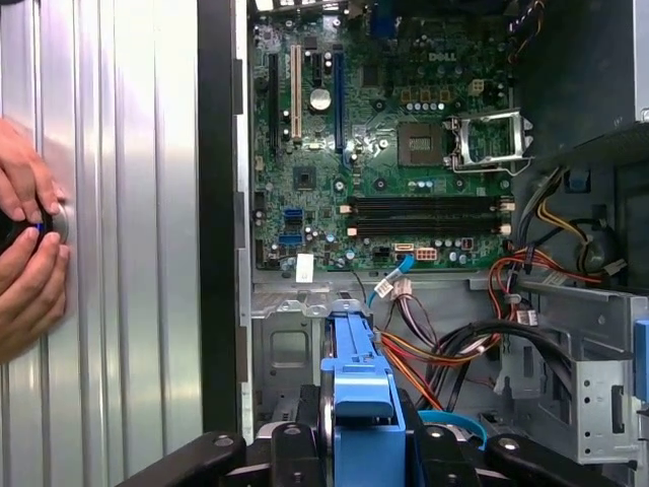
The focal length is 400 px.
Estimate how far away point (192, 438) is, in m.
0.394
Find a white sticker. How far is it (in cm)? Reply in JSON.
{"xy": [305, 259], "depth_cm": 32.5}
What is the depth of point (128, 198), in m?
0.397
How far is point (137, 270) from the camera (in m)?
0.397
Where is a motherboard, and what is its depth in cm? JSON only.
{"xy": [359, 190], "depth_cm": 38.0}
